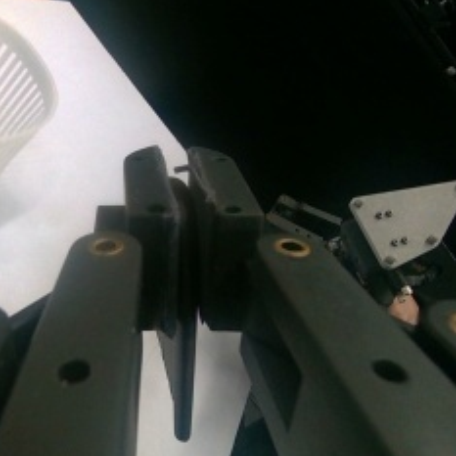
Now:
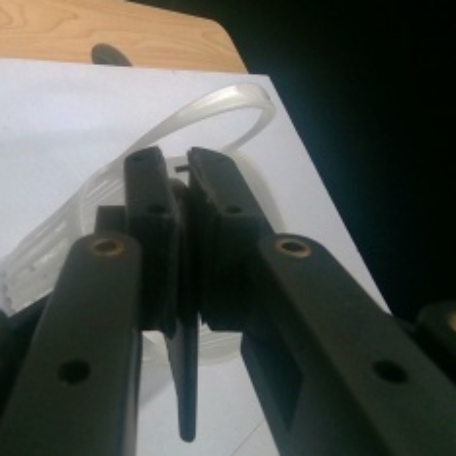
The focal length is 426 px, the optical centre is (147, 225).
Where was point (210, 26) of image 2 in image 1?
out of view
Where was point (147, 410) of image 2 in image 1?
out of view
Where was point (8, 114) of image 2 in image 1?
out of view
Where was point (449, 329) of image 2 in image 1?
on the gripper
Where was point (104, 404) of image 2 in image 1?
on the gripper
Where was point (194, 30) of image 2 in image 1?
out of view
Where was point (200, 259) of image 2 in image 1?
on the gripper
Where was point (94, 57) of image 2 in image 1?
out of view
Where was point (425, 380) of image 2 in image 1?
on the gripper
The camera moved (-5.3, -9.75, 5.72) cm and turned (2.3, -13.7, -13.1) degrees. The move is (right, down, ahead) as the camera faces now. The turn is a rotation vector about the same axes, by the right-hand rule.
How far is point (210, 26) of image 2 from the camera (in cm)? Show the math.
Match in image 1: out of view, so can't triangulate
Depth by eye: about 55.0 cm
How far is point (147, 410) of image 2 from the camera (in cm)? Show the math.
Match in image 1: out of view, so can't triangulate
Depth by eye: about 24.8 cm
